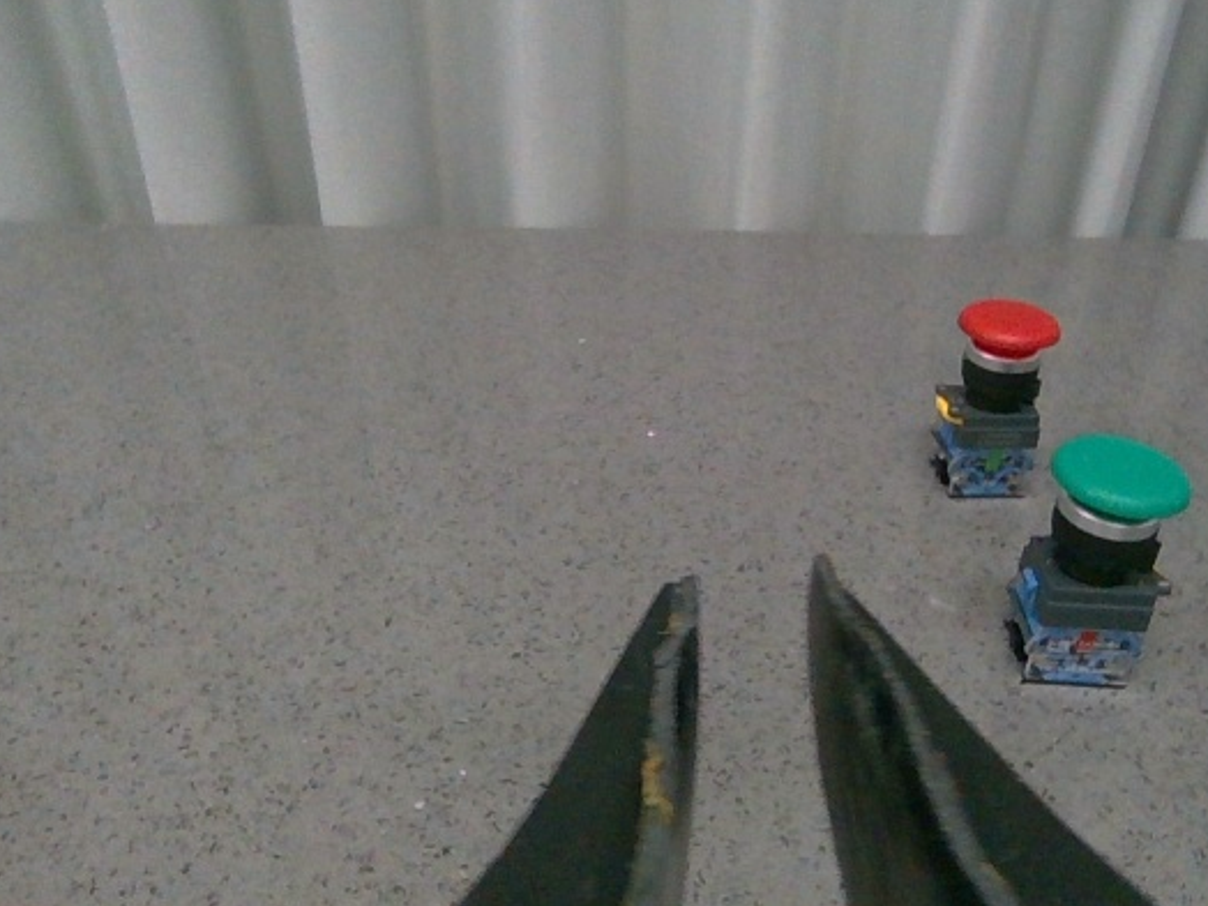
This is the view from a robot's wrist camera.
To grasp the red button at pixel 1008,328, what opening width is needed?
4 cm
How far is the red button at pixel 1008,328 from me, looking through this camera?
35 cm
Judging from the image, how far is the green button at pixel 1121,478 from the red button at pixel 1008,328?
10 cm
